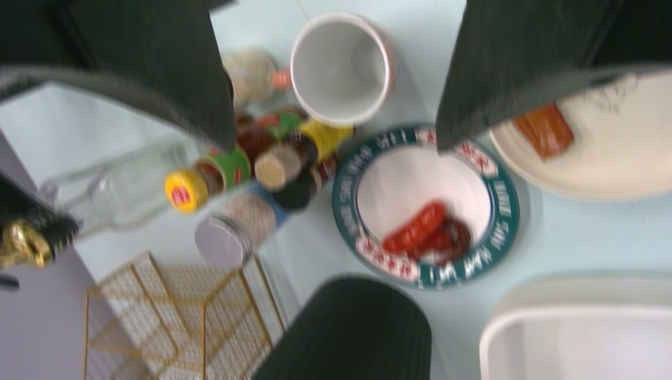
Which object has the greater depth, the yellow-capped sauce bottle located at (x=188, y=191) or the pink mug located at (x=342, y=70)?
The pink mug is further away.
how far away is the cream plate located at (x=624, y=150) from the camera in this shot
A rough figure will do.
It's 292mm away.
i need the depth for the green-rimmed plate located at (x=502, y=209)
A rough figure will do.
344mm.
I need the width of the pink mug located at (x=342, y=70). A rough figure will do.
Maybe 83mm.
